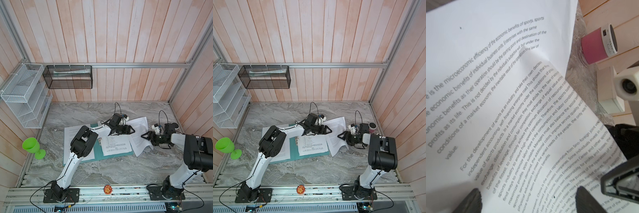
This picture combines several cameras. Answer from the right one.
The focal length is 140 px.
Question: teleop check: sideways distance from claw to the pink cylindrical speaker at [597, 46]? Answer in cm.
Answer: 15.1 right

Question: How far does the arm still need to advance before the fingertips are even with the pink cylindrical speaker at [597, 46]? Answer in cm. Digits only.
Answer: 26.1

